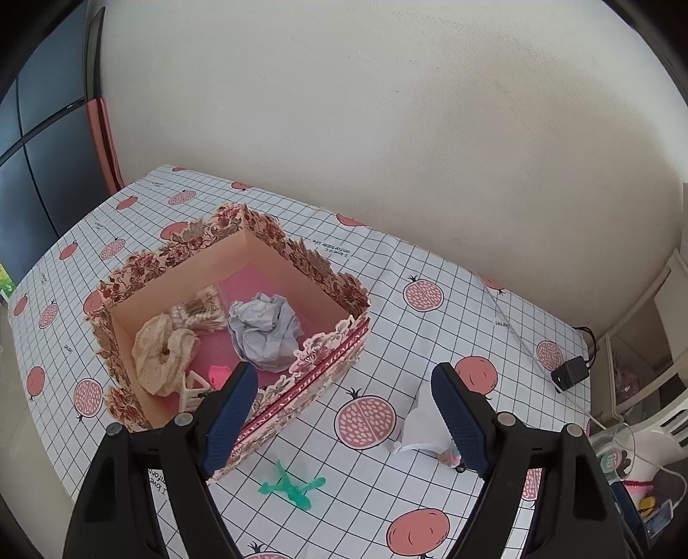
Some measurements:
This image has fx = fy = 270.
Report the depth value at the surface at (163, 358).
23 cm
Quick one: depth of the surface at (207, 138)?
57 cm
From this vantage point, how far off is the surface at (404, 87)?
32 cm
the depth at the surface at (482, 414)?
7 cm
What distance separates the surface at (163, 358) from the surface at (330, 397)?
19 cm
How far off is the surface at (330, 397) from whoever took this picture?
28 cm
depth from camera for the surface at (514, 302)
40 cm
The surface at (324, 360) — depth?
21 cm
